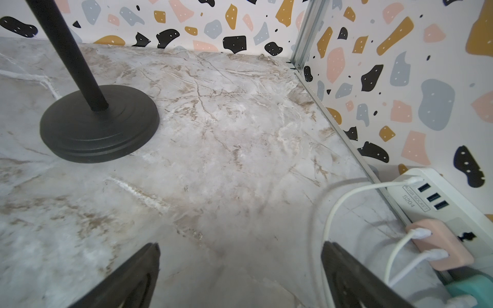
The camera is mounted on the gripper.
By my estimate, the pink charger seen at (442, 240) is 0.164m from the camera.
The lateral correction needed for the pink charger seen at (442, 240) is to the right.
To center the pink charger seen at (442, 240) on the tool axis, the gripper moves 0.189m right and 0.055m down.
